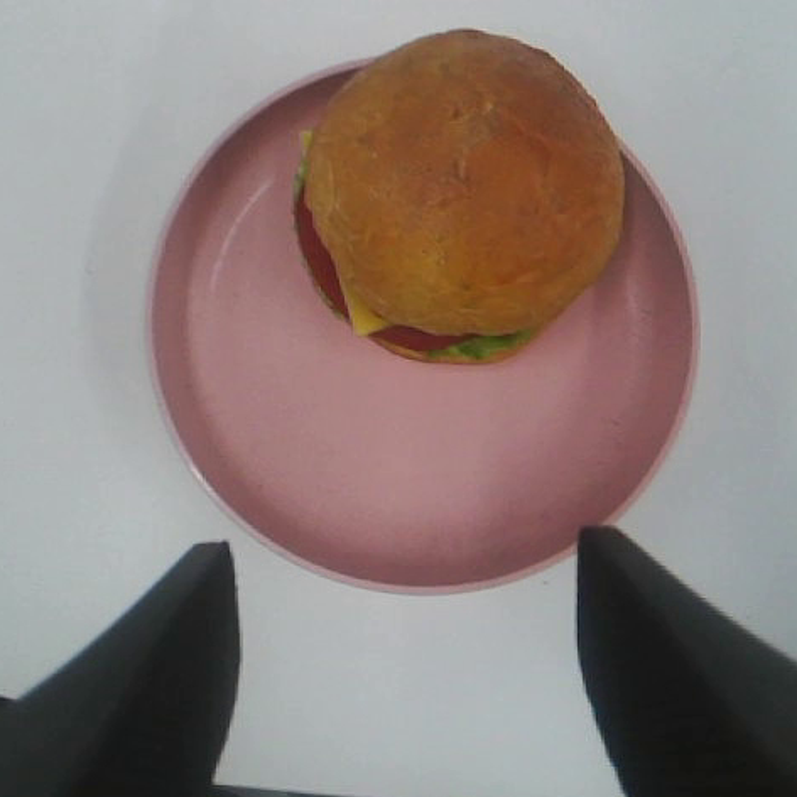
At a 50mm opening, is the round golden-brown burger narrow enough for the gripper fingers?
no

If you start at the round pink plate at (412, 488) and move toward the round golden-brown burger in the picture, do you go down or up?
up

